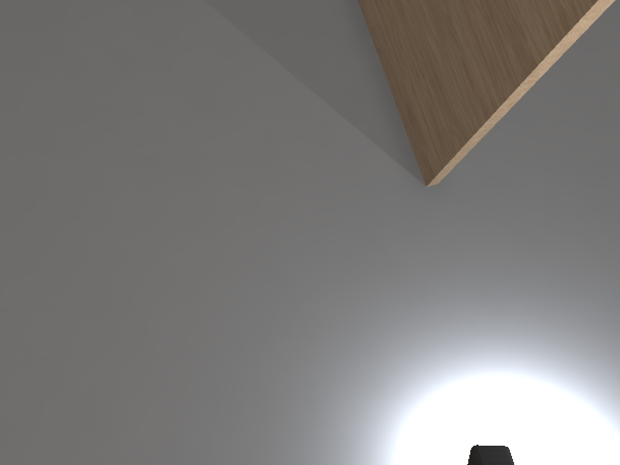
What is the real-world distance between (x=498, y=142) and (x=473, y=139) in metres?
0.220

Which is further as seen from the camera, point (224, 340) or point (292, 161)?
point (292, 161)

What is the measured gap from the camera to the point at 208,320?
820 mm

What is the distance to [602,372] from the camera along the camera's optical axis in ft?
2.843

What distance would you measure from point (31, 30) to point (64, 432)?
585 mm

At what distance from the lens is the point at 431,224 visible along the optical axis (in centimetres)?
89.5

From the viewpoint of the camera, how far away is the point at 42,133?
2.822 ft

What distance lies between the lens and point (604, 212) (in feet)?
3.065

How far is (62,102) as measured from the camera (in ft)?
2.874

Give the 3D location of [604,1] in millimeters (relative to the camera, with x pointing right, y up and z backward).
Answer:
(237, 186, -482)

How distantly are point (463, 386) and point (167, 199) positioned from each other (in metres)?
0.494

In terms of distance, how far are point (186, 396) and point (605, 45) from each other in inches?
34.72

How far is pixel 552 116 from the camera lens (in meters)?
0.968

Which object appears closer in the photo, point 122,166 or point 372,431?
point 372,431

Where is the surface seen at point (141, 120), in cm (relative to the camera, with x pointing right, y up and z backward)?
(-24.9, 16.5, -88.3)

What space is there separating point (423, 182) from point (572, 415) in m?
0.395

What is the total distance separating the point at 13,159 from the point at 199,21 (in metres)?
0.345

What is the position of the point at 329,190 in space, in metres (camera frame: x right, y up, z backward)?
(0.029, 0.062, -0.889)

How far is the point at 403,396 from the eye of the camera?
825 mm

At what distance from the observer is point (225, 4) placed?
95.0cm
